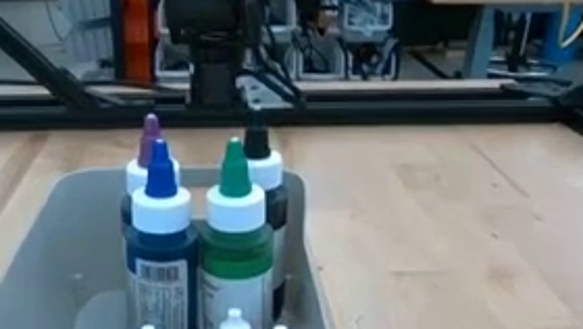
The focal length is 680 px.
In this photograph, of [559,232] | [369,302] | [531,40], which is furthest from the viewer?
[531,40]

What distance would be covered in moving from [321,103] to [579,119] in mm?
258

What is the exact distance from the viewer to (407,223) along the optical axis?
519 millimetres

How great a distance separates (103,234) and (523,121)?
1.712 feet

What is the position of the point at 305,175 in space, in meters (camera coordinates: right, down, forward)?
(0.010, 0.011, 0.601)

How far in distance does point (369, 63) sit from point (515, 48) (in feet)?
5.210

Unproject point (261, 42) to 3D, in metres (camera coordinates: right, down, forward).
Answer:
(-0.035, -0.127, 0.742)

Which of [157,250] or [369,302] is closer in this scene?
[157,250]

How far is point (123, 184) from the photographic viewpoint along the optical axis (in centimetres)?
37.8

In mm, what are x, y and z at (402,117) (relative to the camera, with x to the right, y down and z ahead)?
(113, -47, 745)

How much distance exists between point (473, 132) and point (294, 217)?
403 millimetres

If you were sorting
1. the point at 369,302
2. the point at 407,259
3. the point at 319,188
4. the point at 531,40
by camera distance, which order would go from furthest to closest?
the point at 531,40 → the point at 319,188 → the point at 407,259 → the point at 369,302

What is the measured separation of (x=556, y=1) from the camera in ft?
7.395

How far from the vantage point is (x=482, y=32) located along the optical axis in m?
2.570

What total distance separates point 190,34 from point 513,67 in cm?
326.5

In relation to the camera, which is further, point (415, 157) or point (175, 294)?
point (415, 157)

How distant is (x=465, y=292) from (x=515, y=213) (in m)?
0.136

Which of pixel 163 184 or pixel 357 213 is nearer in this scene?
pixel 163 184

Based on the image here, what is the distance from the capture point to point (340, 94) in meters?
0.779

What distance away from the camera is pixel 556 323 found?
1.318ft

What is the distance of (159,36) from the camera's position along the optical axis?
2408 mm

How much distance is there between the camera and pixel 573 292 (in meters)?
0.436

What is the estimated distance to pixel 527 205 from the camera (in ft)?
1.838
